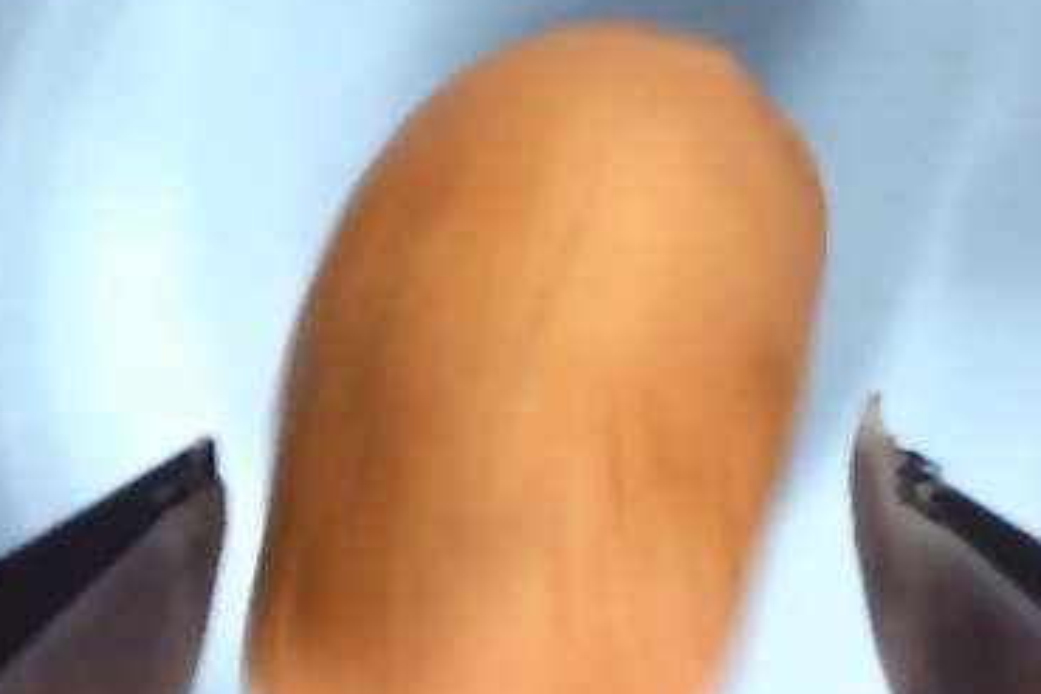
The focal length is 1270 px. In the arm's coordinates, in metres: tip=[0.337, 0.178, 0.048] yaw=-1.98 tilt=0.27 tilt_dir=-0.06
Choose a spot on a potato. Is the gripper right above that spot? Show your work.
Potato: at (543, 379)
Going straight down, the gripper lands at: (543, 473)
Offset right in the picture ≈ 0.001 m
Offset up in the picture ≈ 0.015 m
Picture right, in the arm's axes = (cos(yaw), sin(yaw)) = (cos(-1.98), sin(-1.98)) = (-0.398, -0.917)
Picture up, in the arm's axes = (-sin(yaw), cos(yaw)) = (0.917, -0.398)
Move = offset right × picture right + offset up × picture up = 0.001 × (-0.398, -0.917) + 0.015 × (0.917, -0.398) = (0.013, -0.007) m
Goal = tip + move = (0.337, 0.178) + (0.013, -0.007) = (0.350, 0.171) m
Length of the move = √(0.013² + (-0.007)²) = 0.015 m
Lined up (within 0.02 m)? 0.015 < 0.02, so yes
